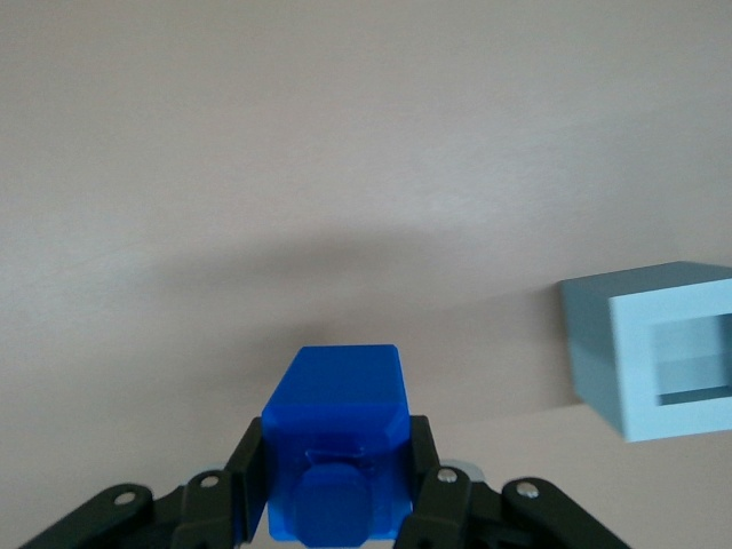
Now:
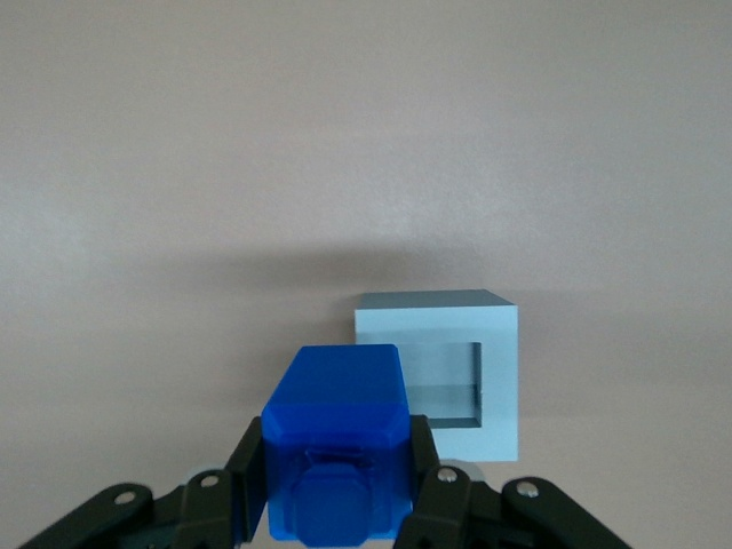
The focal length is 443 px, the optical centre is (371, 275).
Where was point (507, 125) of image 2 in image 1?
[687, 97]
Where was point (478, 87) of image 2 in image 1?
[655, 63]
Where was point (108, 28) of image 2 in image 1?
[281, 58]
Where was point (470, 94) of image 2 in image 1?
[647, 71]
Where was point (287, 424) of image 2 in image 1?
moved
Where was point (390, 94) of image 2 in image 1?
[567, 83]
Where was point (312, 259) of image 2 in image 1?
[506, 254]
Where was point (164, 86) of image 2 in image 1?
[342, 106]
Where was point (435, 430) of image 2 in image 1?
[694, 402]
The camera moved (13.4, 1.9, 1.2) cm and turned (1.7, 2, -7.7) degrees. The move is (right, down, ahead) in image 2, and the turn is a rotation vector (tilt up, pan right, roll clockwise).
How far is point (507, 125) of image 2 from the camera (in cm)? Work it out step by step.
In image 1: (687, 97)
Lens distortion: small
Without the rotation = (687, 97) rotated by (-1.7, -2, 7.7) degrees = (681, 157)
Parallax in x = 681 - 507 = 174 px
Pixels from centre = 681 - 371 = 310 px
Depth = (focal length * move right - pixels from centre * move ahead) / parallax = (443 * 13.4 - 310 * 1.2) / 174 = (5936.2 - 372) / 174 = 5564.2 / 174 = 32.0 cm
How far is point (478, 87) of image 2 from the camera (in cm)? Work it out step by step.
In image 1: (655, 63)
Lens distortion: small
Without the rotation = (655, 63) rotated by (-1.7, -2, 7.7) degrees = (654, 121)
Parallax in x = 654 - 478 = 176 px
Pixels from centre = 654 - 371 = 283 px
Depth = (focal length * move right - pixels from centre * move ahead) / parallax = (443 * 13.4 - 283 * 1.2) / 176 = (5936.2 - 339.6) / 176 = 5596.6 / 176 = 31.8 cm
